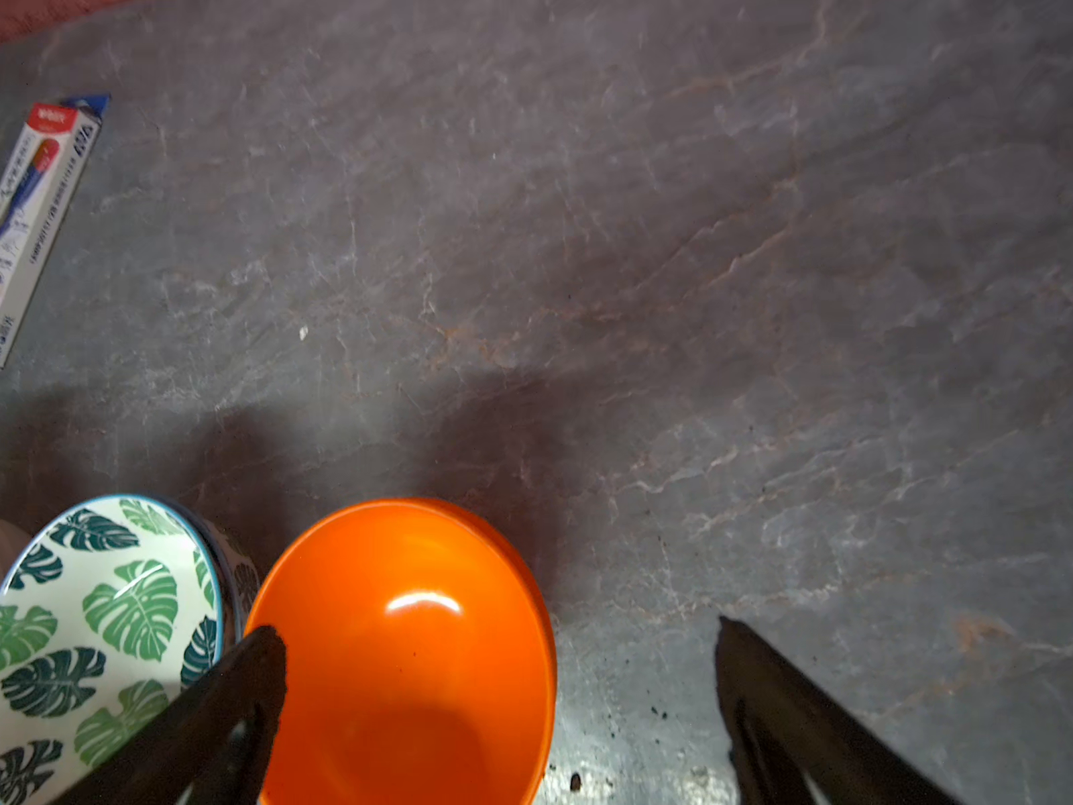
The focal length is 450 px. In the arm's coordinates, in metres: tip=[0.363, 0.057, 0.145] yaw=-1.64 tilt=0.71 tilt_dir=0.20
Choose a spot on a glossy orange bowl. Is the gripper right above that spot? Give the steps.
Glossy orange bowl: pixel (398, 599)
Going straight down, the gripper lands at: (533, 594)
Gap right in the picture ~ -0.061 m
Gap up in the picture ~ -0.009 m
Picture right, in the arm's axes = (cos(yaw), sin(yaw)) = (cos(-1.64), sin(-1.64)) = (-0.069, -0.998)
Picture up, in the arm's axes = (-sin(yaw), cos(yaw)) = (0.998, -0.069)
Move = gap right * picture right + gap up * picture up = -0.061 * (-0.069, -0.998) + (-0.009) * (0.998, -0.069) = (-0.005, 0.061) m
Goal = tip + move = (0.363, 0.057) + (-0.005, 0.061) = (0.358, 0.118) m
Length of the move = sqrt((-0.005)**2 + 0.061**2) = 0.061 m
Lined up (within 0.02 m)? 0.061 >= 0.02, so no
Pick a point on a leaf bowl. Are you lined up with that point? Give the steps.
Leaf bowl: pixel (107, 624)
Going straight down, the gripper lands at: (533, 594)
Gap right in the picture ~ -0.226 m
Gap up in the picture ~ -0.032 m
Picture right, in the arm's axes = (cos(yaw), sin(yaw)) = (cos(-1.64), sin(-1.64)) = (-0.069, -0.998)
Picture up, in the arm's axes = (-sin(yaw), cos(yaw)) = (0.998, -0.069)
Move = gap right * picture right + gap up * picture up = -0.226 * (-0.069, -0.998) + (-0.032) * (0.998, -0.069) = (-0.016, 0.228) m
Goal = tip + move = (0.363, 0.057) + (-0.016, 0.228) = (0.347, 0.285) m
Length of the move = sqrt((-0.016)**2 + 0.228**2) = 0.229 m
Lined up (within 0.02 m)? 0.229 >= 0.02, so no
